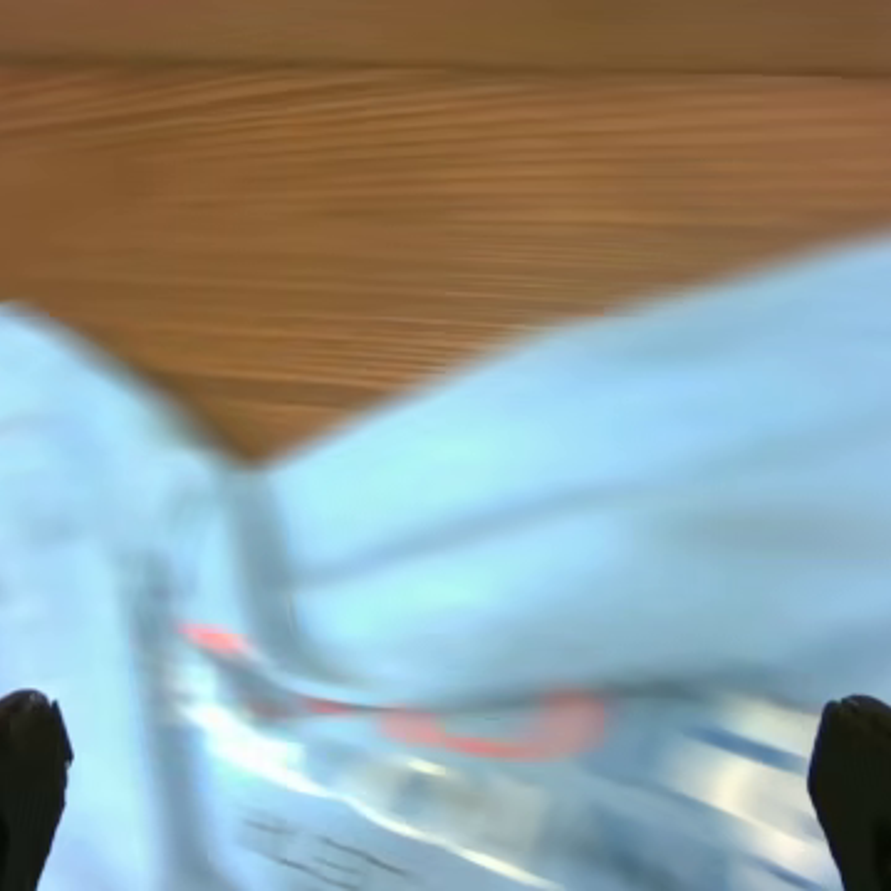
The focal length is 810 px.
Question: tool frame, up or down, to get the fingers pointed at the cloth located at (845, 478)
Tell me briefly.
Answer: Shift down.

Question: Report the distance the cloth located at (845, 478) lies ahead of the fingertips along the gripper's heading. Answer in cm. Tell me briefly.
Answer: I'd say 19.1cm.

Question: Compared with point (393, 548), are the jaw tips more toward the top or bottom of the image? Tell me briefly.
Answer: The jaw tips are closer to the bottom edge than point (393, 548).

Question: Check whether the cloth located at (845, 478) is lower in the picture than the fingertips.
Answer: No.

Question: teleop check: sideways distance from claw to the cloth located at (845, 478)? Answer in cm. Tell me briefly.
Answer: It comes to 14.8cm right.

